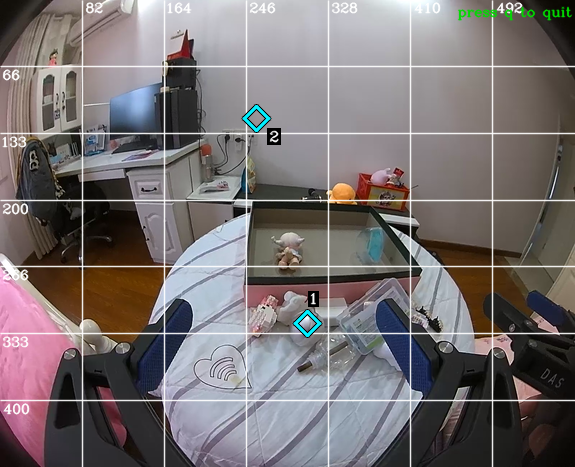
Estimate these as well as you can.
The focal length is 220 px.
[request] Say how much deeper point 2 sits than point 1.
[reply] 107.5 centimeters.
